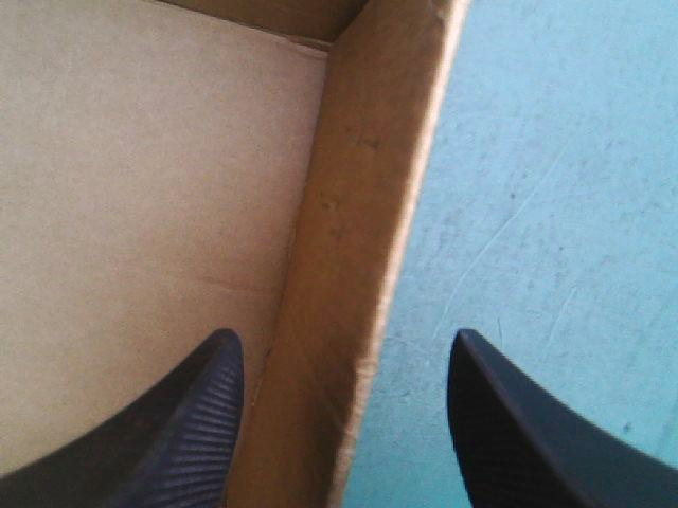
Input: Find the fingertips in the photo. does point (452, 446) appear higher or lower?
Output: lower
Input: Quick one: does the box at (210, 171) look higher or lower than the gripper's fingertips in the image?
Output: higher
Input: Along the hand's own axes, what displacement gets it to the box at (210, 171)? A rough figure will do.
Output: 2 inches left; 1 inch up; 3 inches forward
